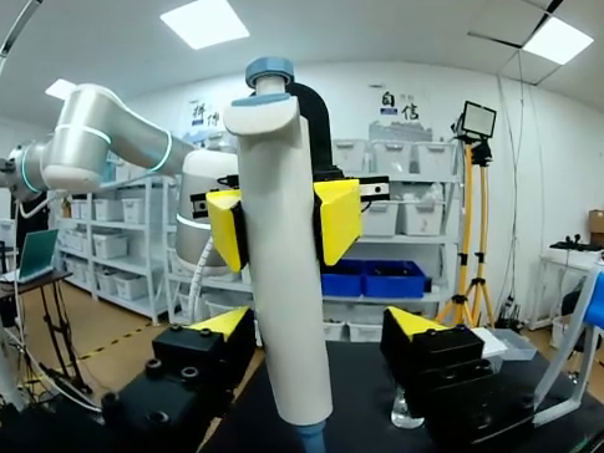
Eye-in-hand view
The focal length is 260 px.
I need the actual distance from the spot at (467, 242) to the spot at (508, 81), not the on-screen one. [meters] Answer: Close to 2.05 m.
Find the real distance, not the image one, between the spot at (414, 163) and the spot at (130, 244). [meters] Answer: 3.24 m
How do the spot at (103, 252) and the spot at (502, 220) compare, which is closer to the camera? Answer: The spot at (502, 220), it seems.
